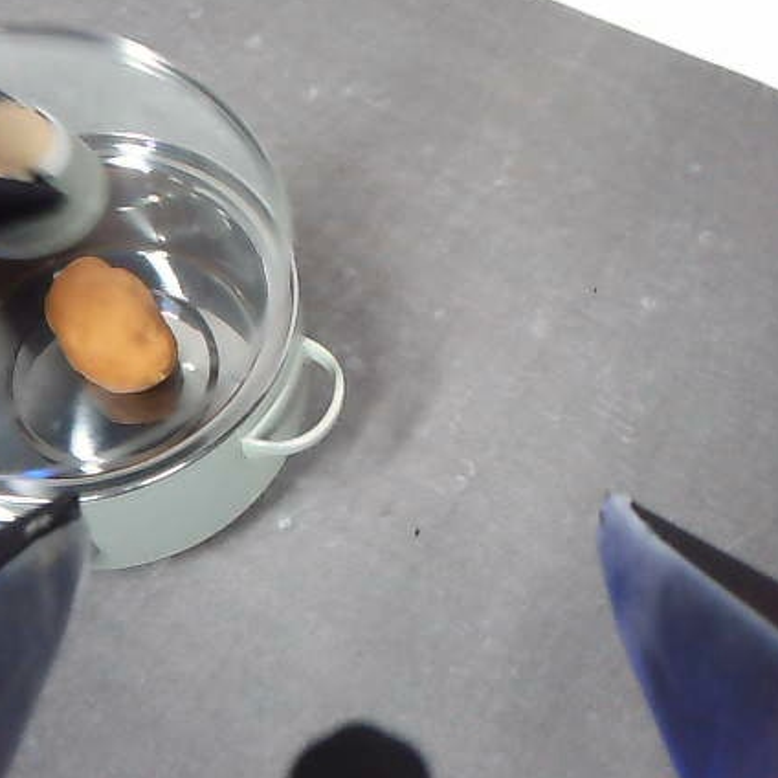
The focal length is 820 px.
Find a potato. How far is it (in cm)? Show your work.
Position in the image: (111, 322)
Opposite edges: (75, 262), (142, 390)
Size in the image = √((142 - 75)² + (390 - 262)²) = 144 px
True size ≈ 8.8 cm
Distance = focal length · true size / size in the image = 820 · 8.8 / 144 = 50.1 cm
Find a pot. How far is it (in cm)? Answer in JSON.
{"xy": [197, 523], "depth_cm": 46.7}
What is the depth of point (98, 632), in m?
0.497
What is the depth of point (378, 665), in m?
0.494
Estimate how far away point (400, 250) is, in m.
0.641
